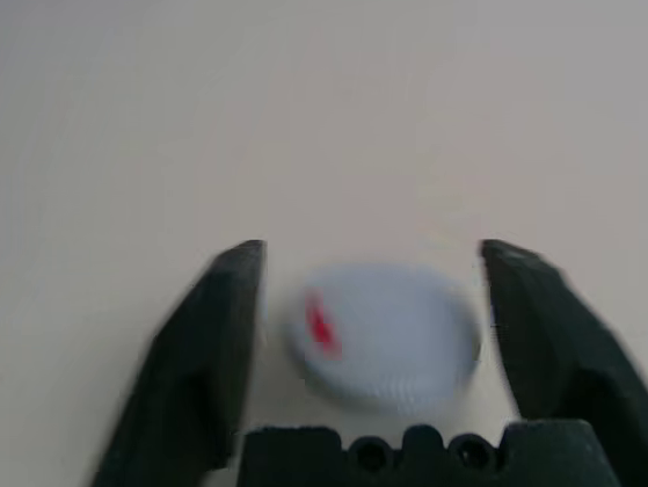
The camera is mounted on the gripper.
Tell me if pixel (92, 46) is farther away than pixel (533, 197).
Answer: yes
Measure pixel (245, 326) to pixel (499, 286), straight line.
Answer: 6.1 centimeters
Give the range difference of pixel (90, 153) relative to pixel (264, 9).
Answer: -6.2 centimeters
